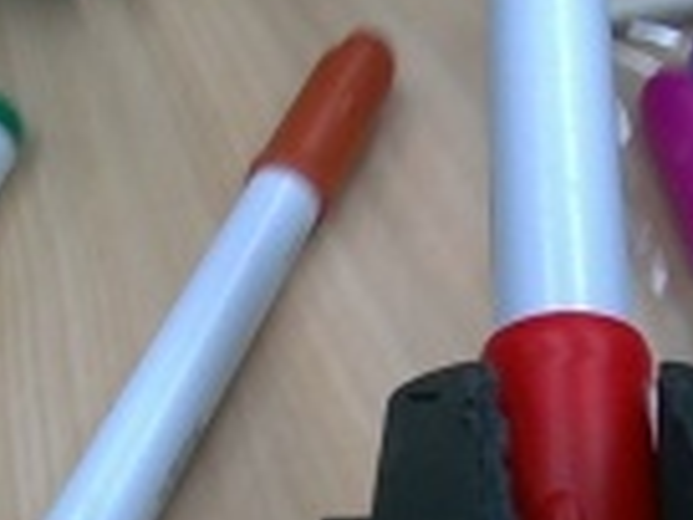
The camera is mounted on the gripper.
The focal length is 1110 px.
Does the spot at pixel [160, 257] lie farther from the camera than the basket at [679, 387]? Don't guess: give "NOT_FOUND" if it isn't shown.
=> NOT_FOUND
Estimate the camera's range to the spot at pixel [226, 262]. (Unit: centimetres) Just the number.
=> 20
